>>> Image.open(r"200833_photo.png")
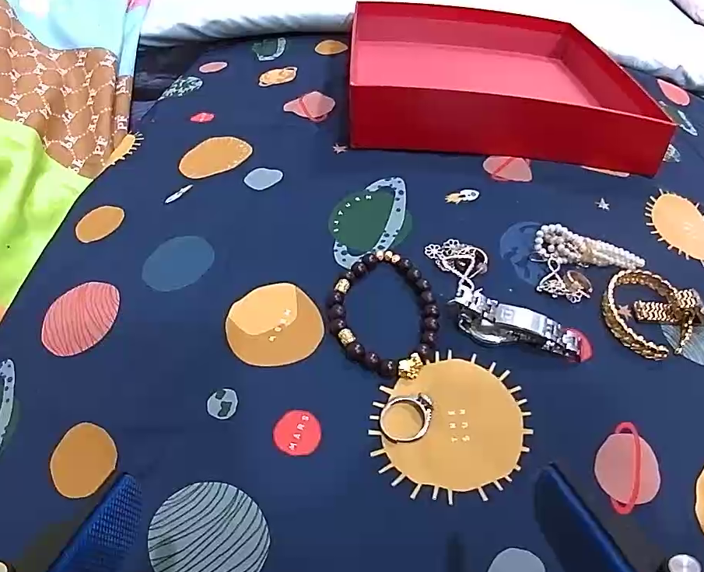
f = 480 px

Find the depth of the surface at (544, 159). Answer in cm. approximately 31.6cm
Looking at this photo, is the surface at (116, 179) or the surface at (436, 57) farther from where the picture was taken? the surface at (436, 57)
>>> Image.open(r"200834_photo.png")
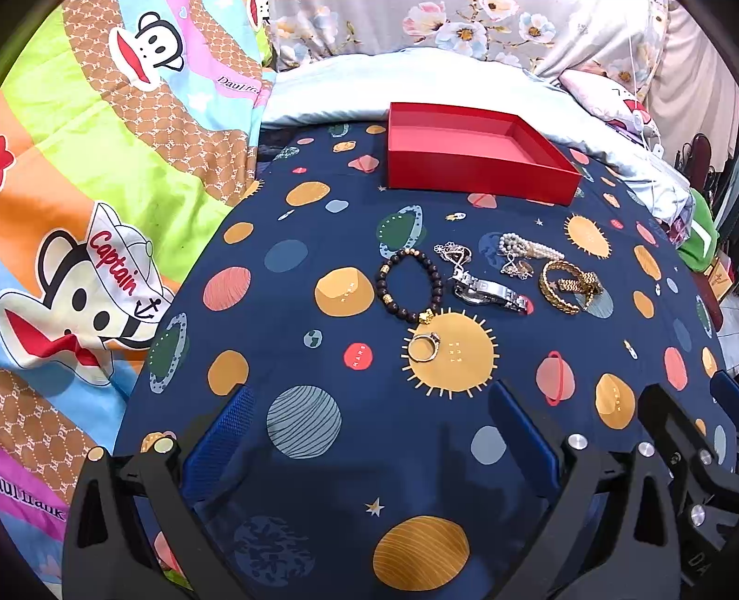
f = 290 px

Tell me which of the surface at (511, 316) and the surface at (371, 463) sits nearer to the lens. the surface at (371, 463)
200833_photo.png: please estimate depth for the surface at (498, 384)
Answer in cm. approximately 20.1cm
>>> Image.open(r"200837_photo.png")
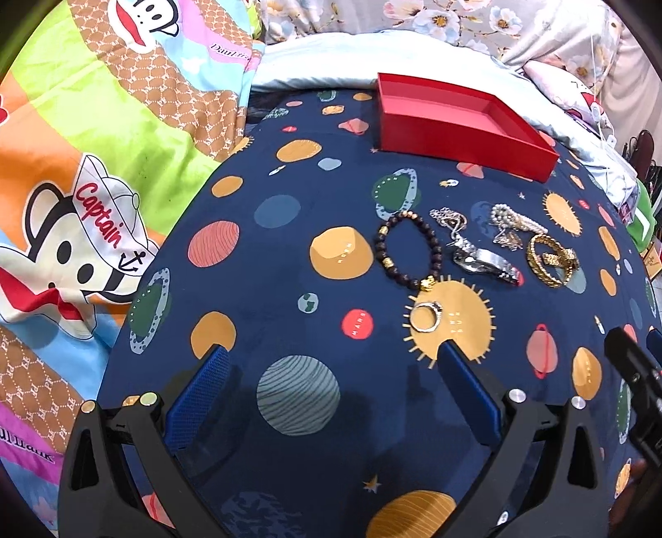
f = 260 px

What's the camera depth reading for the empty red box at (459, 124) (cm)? approximately 21.5cm
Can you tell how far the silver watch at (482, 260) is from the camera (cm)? approximately 16.3cm
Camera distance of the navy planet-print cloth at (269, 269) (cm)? approximately 18.0cm
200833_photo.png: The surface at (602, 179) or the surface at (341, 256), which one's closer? the surface at (341, 256)
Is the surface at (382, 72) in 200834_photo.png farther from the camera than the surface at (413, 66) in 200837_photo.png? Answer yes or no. yes
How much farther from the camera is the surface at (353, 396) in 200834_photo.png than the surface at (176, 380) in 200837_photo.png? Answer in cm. 9.7cm
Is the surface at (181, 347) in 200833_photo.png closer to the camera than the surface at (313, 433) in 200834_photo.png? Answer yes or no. no
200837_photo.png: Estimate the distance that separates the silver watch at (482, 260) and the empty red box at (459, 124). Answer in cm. approximately 15.9cm
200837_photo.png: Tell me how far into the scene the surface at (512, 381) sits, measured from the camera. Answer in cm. approximately 12.5cm
